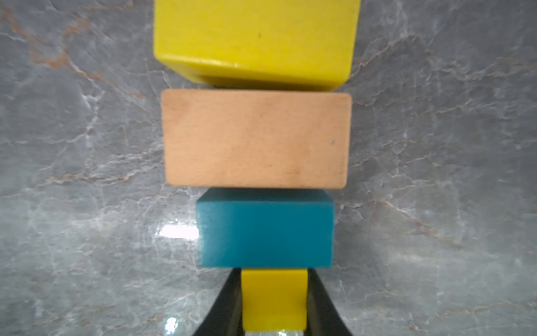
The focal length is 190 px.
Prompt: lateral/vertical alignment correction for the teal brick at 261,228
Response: Move 4 millimetres to the left and 39 millimetres up to align with the teal brick at 261,228.

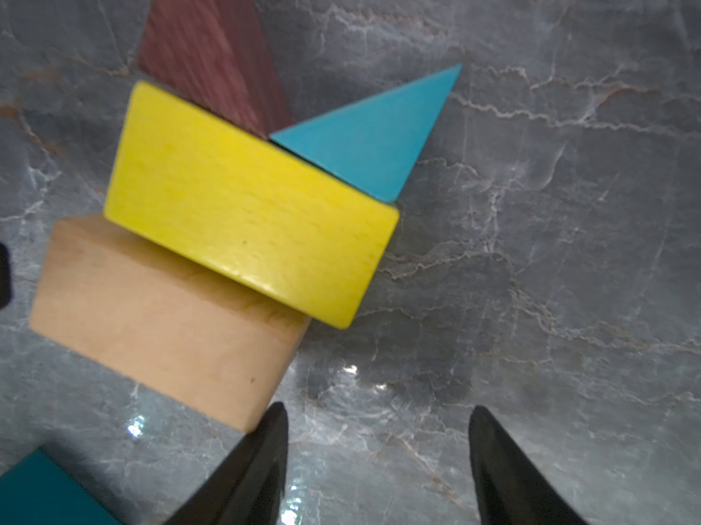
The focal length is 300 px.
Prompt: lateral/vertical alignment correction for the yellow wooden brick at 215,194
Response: Move 34 millimetres to the left and 71 millimetres up to align with the yellow wooden brick at 215,194.

